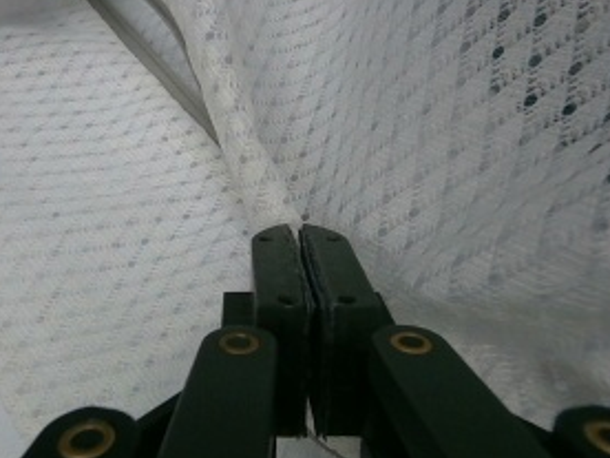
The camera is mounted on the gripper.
### Distance from camera to the point at column 383, row 355: does it exceed 98 millimeters? Answer yes or no.
no

### Does the point at column 124, row 116 sit beyond the 400 millimeters mark from the camera? Answer yes or no.
no

### For this image, determine the depth of the point at column 292, row 366.
roughly 79 millimeters

